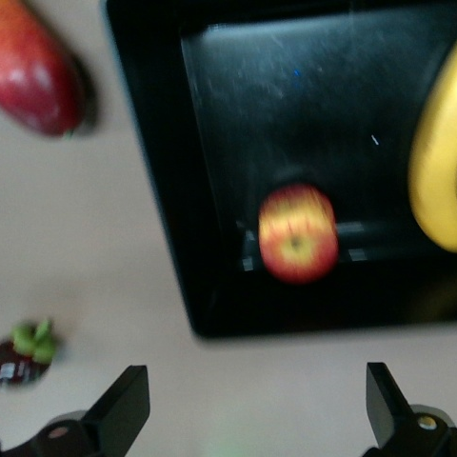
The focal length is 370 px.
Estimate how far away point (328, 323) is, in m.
0.29
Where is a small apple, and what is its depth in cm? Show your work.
Position in the image: (298, 235)
Endpoints: (291, 186), (303, 283)
Span in pixels = √((303 − 291)² + (283 − 186)²) = 98 px
Actual span ≈ 8.2 cm
Depth = focal length × actual span / span in pixels = 370 × 8.2 / 98 = 31.0 cm
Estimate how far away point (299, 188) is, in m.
0.31
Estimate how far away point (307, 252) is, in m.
0.29
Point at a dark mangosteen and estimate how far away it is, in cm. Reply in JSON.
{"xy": [19, 354], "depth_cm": 38.1}
